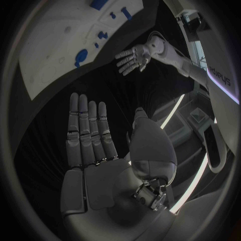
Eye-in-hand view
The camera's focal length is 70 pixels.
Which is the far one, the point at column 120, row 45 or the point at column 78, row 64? It's the point at column 120, row 45.
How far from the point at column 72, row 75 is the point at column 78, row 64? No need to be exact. They're about 11 centimetres apart.
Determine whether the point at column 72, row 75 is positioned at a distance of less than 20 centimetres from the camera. no
